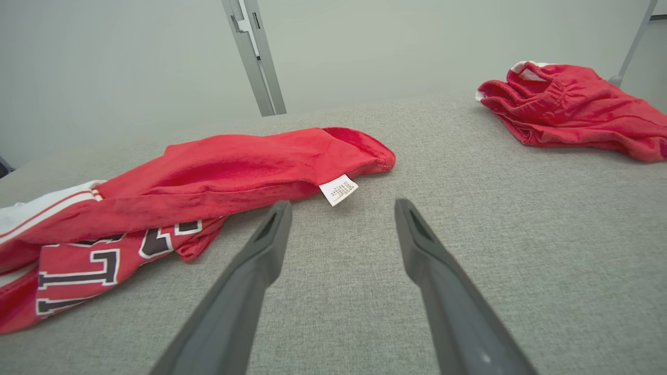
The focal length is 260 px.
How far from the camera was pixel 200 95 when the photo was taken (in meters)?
0.72

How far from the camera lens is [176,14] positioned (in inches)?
23.73

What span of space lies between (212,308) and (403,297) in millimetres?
130

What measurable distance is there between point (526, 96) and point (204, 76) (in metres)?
0.73

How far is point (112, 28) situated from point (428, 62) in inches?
31.88

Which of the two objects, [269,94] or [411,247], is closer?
[411,247]

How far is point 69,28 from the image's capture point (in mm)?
610

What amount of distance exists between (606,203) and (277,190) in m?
0.26

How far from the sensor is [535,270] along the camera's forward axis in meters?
0.16

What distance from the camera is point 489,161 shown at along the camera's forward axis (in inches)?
9.79

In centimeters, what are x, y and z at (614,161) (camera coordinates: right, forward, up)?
(26.2, 22.8, 2.3)

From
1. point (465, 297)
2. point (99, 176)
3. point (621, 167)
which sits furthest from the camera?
point (99, 176)

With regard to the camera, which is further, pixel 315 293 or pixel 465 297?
pixel 315 293

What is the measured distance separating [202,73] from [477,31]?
28.20 inches

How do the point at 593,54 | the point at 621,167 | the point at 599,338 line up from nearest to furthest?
the point at 599,338
the point at 621,167
the point at 593,54

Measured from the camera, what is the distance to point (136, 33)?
624mm

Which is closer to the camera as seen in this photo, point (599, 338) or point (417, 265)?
point (417, 265)

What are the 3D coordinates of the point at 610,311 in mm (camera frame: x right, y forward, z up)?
(158, 137, -71)

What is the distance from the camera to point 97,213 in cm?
19.1

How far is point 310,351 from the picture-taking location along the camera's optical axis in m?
0.15

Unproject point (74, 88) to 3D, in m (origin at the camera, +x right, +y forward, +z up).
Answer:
(-0.743, 0.703, 0.281)

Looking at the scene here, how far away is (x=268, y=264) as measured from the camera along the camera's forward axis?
0.271ft

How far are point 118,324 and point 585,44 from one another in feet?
3.41
